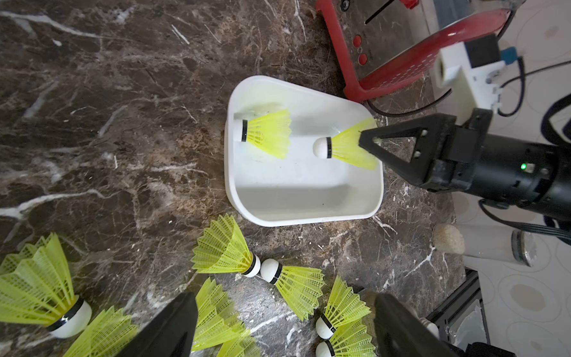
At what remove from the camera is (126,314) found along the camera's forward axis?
214mm

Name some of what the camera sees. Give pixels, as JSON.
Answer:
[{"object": "box", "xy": [299, 215]}]

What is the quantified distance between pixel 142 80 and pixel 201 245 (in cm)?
18.9

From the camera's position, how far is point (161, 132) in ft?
0.815

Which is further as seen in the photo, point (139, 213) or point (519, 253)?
point (519, 253)

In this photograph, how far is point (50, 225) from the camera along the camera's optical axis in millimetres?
194

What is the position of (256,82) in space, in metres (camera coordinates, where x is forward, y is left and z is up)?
(0.243, 0.033, 0.101)

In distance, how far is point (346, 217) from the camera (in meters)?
0.289

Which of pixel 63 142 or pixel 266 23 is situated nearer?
pixel 63 142

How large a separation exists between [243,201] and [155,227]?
103 mm

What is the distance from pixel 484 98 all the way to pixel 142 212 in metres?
0.362

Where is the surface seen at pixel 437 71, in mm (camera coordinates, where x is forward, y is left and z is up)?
(241, -169, 111)

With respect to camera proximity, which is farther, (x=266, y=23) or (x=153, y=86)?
(x=266, y=23)

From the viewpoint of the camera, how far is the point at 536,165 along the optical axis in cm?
18.1

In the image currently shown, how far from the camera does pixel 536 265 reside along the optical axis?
519 mm

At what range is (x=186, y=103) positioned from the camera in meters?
0.266

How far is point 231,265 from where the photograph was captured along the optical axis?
0.228 metres

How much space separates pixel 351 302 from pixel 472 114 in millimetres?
253
